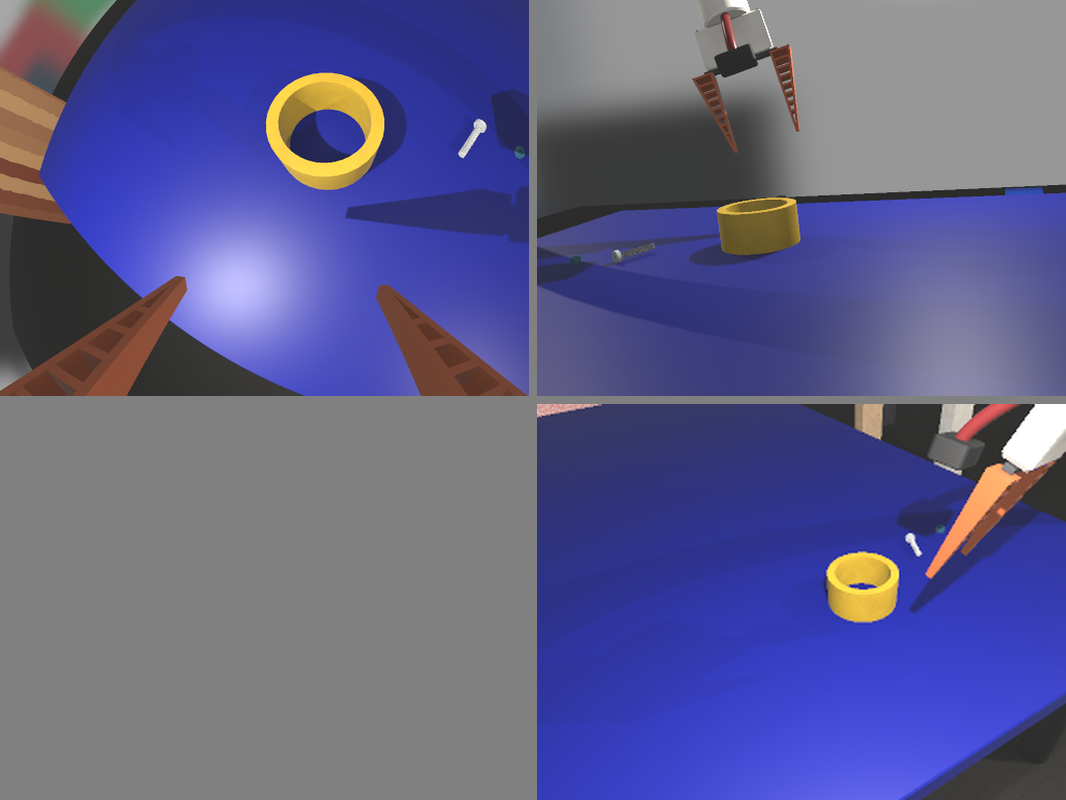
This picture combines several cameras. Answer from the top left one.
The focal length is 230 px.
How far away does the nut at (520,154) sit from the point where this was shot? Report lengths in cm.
14.4 centimeters
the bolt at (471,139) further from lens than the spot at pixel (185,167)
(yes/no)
no
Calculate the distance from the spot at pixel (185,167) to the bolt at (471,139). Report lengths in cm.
31.6 centimeters
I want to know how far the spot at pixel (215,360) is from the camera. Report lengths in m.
0.957 meters
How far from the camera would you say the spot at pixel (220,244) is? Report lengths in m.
0.236 meters
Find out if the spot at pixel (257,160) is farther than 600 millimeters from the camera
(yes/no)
no
